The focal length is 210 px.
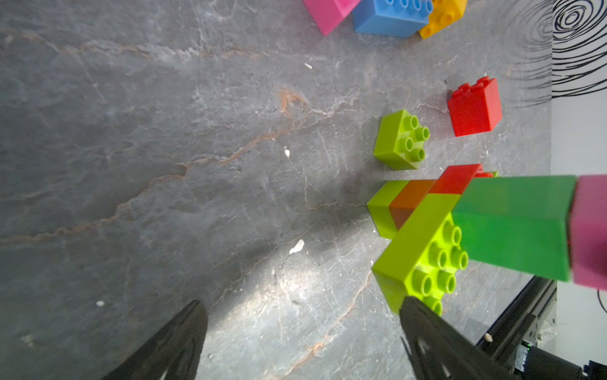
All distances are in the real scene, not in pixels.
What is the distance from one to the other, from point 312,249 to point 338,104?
0.09 metres

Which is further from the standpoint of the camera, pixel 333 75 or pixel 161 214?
pixel 333 75

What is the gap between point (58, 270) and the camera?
0.08m

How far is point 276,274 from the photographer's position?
0.408ft

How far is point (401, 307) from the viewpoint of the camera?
0.10 meters

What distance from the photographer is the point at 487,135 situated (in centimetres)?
27.8

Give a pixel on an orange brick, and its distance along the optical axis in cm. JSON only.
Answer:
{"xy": [410, 200], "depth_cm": 14.3}

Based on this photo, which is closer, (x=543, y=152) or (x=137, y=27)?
(x=137, y=27)

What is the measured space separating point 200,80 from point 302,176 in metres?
0.07

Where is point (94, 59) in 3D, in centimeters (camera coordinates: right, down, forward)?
(-7.9, -4.7, 8.2)

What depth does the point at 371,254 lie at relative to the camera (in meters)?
0.17

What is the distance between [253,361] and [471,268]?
0.915 ft

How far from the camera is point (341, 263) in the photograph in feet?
0.50

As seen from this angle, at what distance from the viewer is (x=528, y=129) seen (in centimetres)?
37.1

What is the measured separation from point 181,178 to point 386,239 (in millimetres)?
154

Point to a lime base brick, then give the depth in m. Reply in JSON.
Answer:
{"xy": [383, 211], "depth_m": 0.154}

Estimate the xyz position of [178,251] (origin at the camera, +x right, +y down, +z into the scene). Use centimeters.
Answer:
(-5.7, 2.6, 9.8)

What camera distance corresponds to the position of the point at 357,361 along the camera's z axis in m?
0.16

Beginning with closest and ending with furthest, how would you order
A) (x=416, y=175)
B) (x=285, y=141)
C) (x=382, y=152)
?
(x=285, y=141) < (x=382, y=152) < (x=416, y=175)
